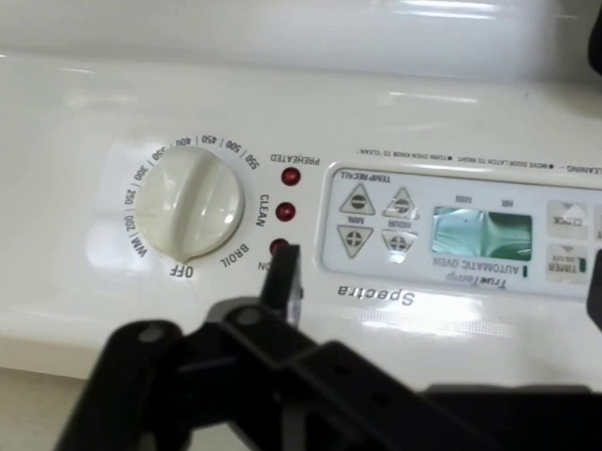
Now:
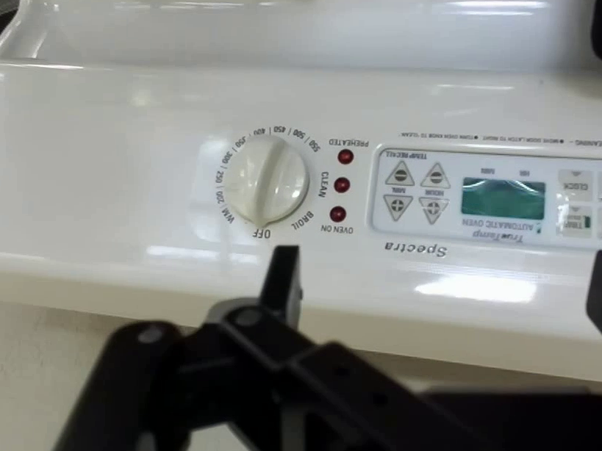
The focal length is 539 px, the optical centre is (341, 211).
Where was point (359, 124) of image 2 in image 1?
[309, 138]
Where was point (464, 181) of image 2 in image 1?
[436, 211]
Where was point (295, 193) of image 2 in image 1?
[227, 220]
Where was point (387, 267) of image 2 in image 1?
[340, 317]
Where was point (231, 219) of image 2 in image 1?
[142, 252]
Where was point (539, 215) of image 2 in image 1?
[526, 255]
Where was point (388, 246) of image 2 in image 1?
[342, 291]
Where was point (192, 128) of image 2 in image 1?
[99, 134]
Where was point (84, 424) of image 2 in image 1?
on the gripper
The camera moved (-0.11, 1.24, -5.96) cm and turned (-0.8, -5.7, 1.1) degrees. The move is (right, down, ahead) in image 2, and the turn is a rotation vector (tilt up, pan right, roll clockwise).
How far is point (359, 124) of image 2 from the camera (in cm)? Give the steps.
In image 1: (309, 138)
Lens distortion: small
Corrected for the turn = (309, 138) rotated by (0.8, 5.7, -1.1) degrees = (361, 131)
Shift in y = 131 - 124 = 7 px, too small to triangulate
Estimated depth ≈ 32.0 cm
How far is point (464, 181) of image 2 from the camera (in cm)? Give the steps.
In image 1: (436, 211)
Lens distortion: small
Corrected for the turn = (436, 211) rotated by (0.8, 5.7, -1.1) degrees = (492, 201)
Shift in x = 492 - 464 = 28 px
Pixels from centre = 492 - 341 = 151 px
Depth = (focal length × move right - pixels from centre × move ahead) / shift = (539 × (-0.11) - 151 × (-5.96)) / 28 = (-59.29 - (-899.96)) / 28 = 840.67 / 28 = 30.0 cm
